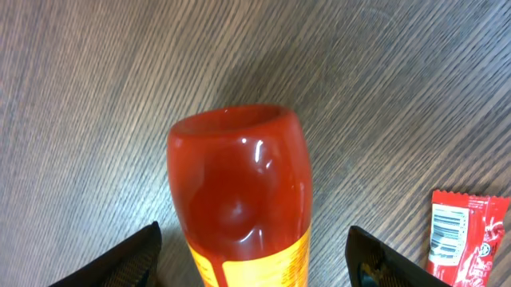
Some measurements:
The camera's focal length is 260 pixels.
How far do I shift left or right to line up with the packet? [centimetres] 11.1 centimetres right
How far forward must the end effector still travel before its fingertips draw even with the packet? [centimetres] roughly 3.3 centimetres
